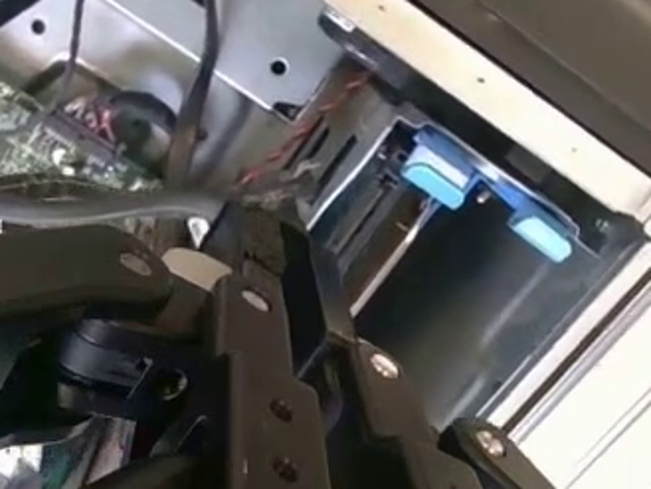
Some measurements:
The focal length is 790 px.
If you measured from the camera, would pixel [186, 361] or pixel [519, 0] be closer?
Pixel [186, 361]
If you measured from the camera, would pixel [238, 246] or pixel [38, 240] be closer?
Pixel [38, 240]
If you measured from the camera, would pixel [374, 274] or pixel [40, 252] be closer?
Pixel [40, 252]
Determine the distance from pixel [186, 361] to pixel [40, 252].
0.025 metres
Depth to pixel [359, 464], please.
0.106 metres
